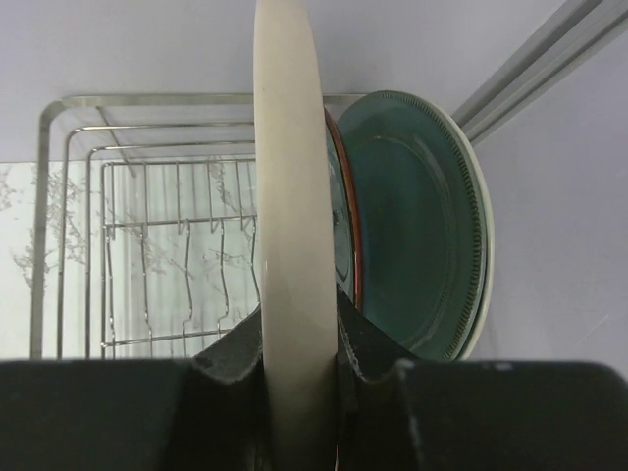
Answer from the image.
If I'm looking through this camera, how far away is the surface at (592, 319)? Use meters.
0.286 meters
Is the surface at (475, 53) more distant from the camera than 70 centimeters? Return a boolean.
false
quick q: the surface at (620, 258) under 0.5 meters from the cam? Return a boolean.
true
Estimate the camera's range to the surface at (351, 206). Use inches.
6.9 inches
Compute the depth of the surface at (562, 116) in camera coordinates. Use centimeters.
29.6 centimeters
